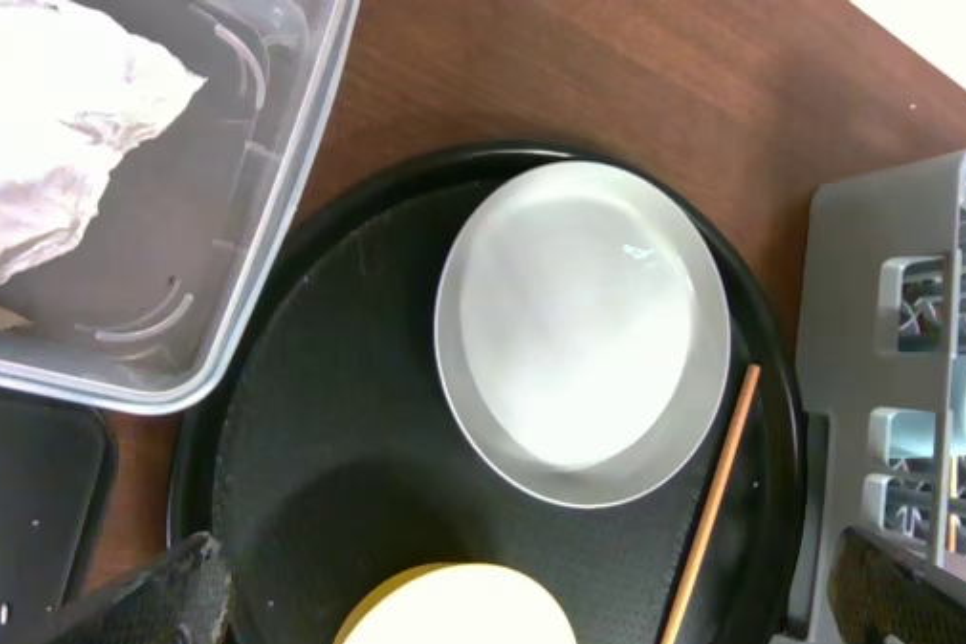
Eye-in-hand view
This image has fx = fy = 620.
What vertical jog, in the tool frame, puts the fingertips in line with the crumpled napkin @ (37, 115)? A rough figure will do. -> up by 5 centimetres
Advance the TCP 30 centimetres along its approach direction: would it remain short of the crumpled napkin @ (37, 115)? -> no
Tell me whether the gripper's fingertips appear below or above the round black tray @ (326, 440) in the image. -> below
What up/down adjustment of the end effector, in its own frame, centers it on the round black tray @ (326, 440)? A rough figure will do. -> down by 10 centimetres
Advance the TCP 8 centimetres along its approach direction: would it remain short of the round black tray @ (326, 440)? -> yes
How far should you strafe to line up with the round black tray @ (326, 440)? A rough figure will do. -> left by 10 centimetres
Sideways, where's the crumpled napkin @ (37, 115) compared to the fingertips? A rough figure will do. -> left by 18 centimetres
